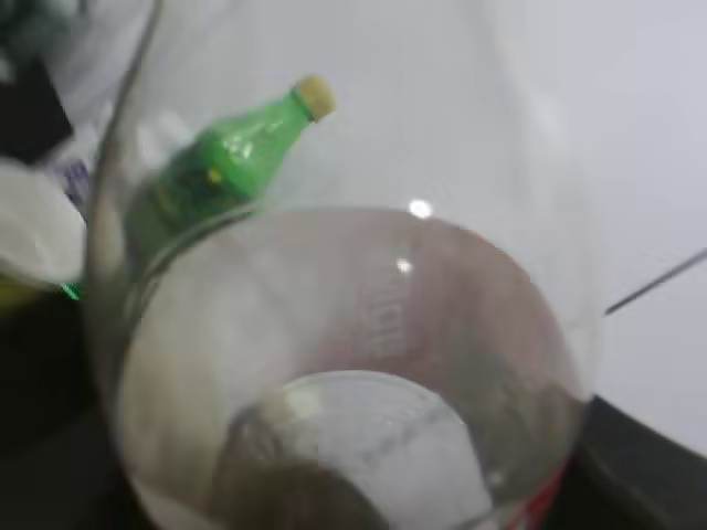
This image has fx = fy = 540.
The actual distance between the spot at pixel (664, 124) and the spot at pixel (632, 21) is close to 74 mm.
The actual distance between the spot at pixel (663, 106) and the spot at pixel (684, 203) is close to 66 mm.
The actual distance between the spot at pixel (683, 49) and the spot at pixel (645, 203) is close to 104 mm.
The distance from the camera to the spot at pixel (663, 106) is 360 mm.
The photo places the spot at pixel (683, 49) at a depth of 359 mm.
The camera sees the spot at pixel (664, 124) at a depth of 360 mm.
